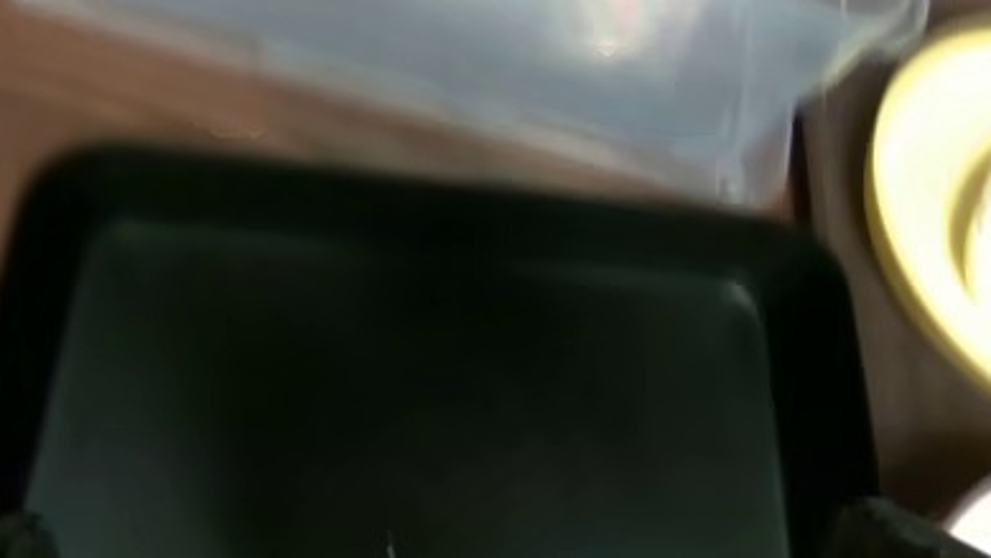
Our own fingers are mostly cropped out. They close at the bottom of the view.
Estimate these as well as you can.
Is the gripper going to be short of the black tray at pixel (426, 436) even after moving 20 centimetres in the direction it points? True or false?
False.

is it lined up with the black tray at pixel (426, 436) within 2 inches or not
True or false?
False.

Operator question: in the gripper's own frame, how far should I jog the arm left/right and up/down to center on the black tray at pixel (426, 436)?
Left by 0.3 centimetres; down by 10.3 centimetres.

